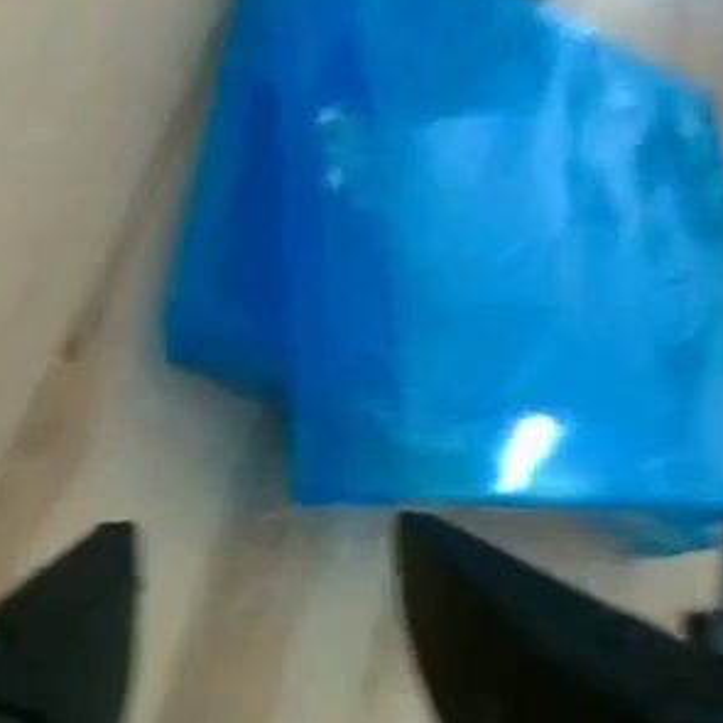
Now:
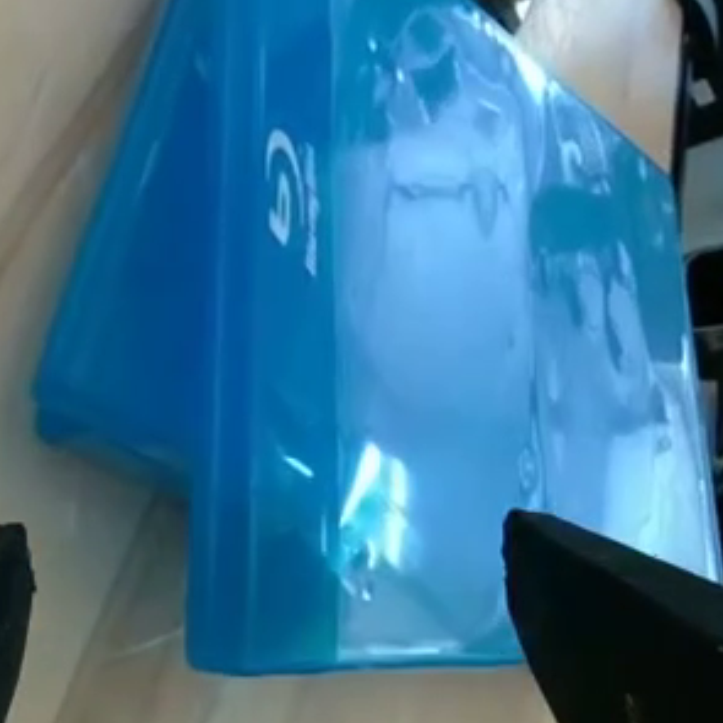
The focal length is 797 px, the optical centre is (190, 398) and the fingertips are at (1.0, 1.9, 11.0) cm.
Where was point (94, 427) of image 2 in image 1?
[214, 343]
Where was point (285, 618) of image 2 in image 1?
[367, 466]
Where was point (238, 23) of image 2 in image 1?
[286, 33]
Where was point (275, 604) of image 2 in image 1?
[358, 458]
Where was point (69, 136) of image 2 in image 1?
[166, 142]
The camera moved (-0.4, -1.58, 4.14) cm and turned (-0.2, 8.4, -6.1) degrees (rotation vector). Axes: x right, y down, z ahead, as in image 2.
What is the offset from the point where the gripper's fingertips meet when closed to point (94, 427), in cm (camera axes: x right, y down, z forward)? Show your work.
Same point in image 1: (214, 343)
Lens distortion: small
Without the rotation = (214, 343) rotated by (0.2, -8.4, 6.1) degrees = (103, 337)
Parallax in y = 337 − 427 = -90 px
Pixels from centre = 337 − 398 = -61 px
Depth = (focal length × move down − pixels from centre × move ahead) / parallax = (797 × (-1.58) − (-61) × 4.14) / (-90) = (-1259.26 − (-252.54)) / (-90) = -1006.72 / (-90) = 11.2 cm
Right of the camera = (x − centre x) × depth / focal length = (94 − 190) × 11.2 / 797 = -1.3 cm
Down from the camera = (y − centre y) × depth / focal length = (427 − 398) × 11.2 / 797 = 0.4 cm
Offset = (right, down, depth) − fingertips = (-1.3, 0.4, 11.2) − (1.0, 1.9, 11.0) = (-2.3, -1.5, 0.2) cm
Would closing now pinch that exact spot? maybe
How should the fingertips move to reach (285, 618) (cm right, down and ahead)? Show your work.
Same point in image 1: (367, 466)
Lens distortion: small
Without the rotation = (367, 466) rotated by (0.2, -8.4, 6.1) degrees = (240, 474)
Parallax in y = 474 − 618 = -144 px
Pixels from centre = 474 − 398 = 76 px
Depth = (focal length × move down − pixels from centre × move ahead) / parallax = (797 × (-1.58) − 76 × 4.14) / (-144) = (-1259.26 − 314.64) / (-144) = -1573.9 / (-144) = 10.9 cm
Right of the camera = (x − centre x) × depth / focal length = (285 − 190) × 10.9 / 797 = 1.3 cm
Down from the camera = (y − centre y) × depth / focal length = (618 − 398) × 10.9 / 797 = 3.0 cm
Offset = (right, down, depth) − fingertips = (1.3, 3.0, 10.9) − (1.0, 1.9, 11.0) = (0.3, 1.1, -0.1) cm
Would closing now pinch that exact spot? maybe
